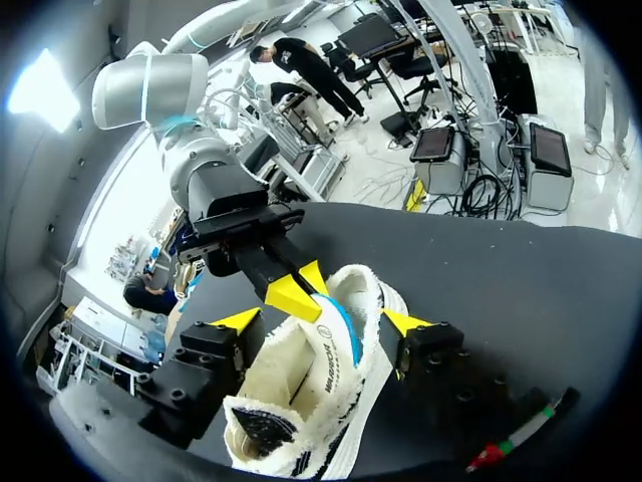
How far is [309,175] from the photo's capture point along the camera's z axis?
1.693 m

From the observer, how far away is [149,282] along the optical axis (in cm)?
307.8

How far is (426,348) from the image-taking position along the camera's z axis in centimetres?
6.5

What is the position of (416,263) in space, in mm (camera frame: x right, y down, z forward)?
(87, 25, 183)

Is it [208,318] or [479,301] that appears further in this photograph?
[208,318]

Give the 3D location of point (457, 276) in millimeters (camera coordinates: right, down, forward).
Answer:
(113, 34, 150)

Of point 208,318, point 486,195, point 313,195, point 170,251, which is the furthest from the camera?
point 170,251

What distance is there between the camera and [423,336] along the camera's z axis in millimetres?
71

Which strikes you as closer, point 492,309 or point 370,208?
point 492,309

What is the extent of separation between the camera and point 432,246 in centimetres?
18.1

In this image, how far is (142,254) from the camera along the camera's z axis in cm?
329.1

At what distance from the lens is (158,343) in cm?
217.3

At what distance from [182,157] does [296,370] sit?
9.46 inches

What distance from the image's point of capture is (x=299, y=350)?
141mm

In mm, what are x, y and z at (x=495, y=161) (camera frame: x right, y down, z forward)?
(794, -347, 694)

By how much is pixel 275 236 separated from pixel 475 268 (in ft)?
0.581

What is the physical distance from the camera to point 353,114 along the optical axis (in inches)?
98.12

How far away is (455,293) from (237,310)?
324 mm

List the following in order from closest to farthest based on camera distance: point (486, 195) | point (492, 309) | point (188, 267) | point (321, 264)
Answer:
point (492, 309) → point (321, 264) → point (486, 195) → point (188, 267)

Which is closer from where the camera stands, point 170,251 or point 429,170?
point 429,170

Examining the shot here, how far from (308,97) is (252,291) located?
8.835ft

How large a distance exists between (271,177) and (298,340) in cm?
211.0

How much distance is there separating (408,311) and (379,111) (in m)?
2.632
